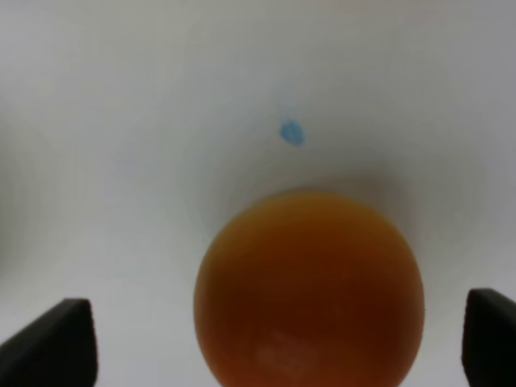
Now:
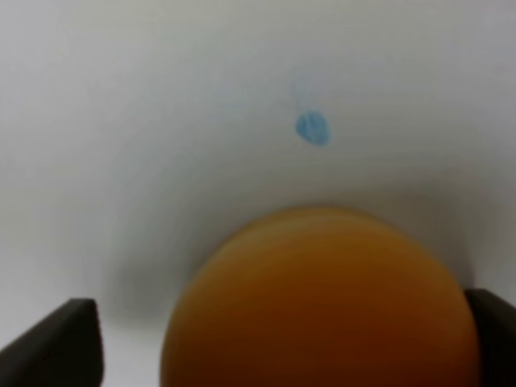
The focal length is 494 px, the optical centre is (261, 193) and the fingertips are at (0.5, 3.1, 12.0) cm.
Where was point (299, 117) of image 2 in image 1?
[283, 126]
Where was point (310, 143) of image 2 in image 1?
[292, 145]
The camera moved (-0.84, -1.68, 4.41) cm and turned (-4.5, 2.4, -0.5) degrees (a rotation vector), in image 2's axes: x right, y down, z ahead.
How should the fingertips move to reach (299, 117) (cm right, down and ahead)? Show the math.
Match in image 1: (283, 126)
Lens distortion: small
With the camera's turn undone = (283, 126) rotated by (4.5, -2.4, 0.5) degrees = (263, 86)
Parallax in x = 263 - 299 = -36 px
Pixels from centre = 263 - 261 = 2 px
Depth = (focal length * move right - pixels from centre * move ahead) / parallax = (494 * (-0.84) - 2 * 4.41) / (-36) = (-414.96 - 8.82) / (-36) = -423.78 / (-36) = 11.8 cm
Right of the camera = (x - centre x) * depth / focal length = (299 - 261) * 11.8 / 494 = 0.9 cm
Down from the camera = (y - centre y) * depth / focal length = (117 - 193) * 11.8 / 494 = -1.8 cm
From the fingertips = (right, down, depth) - fingertips = (0.9, -1.8, 11.8) - (0.5, 3.1, 12.0) = (0.4, -4.9, -0.2) cm
Between the fingers? no
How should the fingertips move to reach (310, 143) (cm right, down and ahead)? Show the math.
Match in image 1: (292, 145)
Lens distortion: small
With the camera's turn undone = (292, 145) rotated by (4.5, -2.4, 0.5) degrees = (272, 106)
Parallax in x = 272 - 310 = -38 px
Pixels from centre = 272 - 261 = 11 px
Depth = (focal length * move right - pixels from centre * move ahead) / parallax = (494 * (-0.84) - 11 * 4.41) / (-38) = (-414.96 - 48.51) / (-38) = -463.47 / (-38) = 12.2 cm
Right of the camera = (x - centre x) * depth / focal length = (310 - 261) * 12.2 / 494 = 1.2 cm
Down from the camera = (y - centre y) * depth / focal length = (143 - 193) * 12.2 / 494 = -1.2 cm
From the fingertips = (right, down, depth) - fingertips = (1.2, -1.2, 12.2) - (0.5, 3.1, 12.0) = (0.7, -4.3, 0.2) cm
Between the fingers? no
